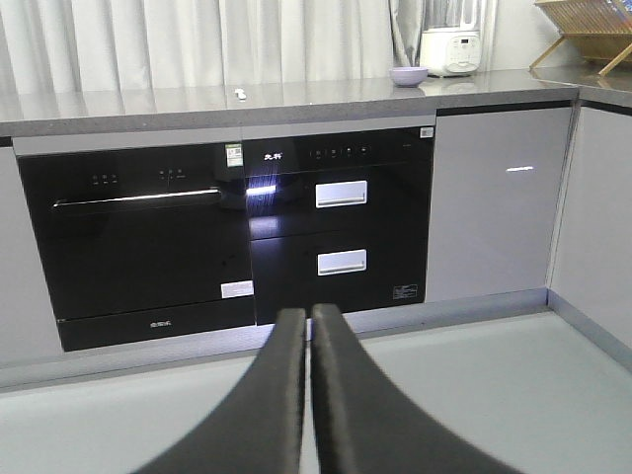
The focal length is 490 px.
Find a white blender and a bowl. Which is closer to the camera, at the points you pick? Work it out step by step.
White blender: at (450, 37), depth ≈ 183.9 cm
Bowl: at (409, 76), depth ≈ 162.4 cm
Comparison: 162.4 < 183.9
Closer to the camera: bowl
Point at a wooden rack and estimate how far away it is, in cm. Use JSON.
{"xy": [597, 25], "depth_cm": 180.8}
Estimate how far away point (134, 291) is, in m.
1.492
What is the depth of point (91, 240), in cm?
140.9
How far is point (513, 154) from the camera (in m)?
1.580
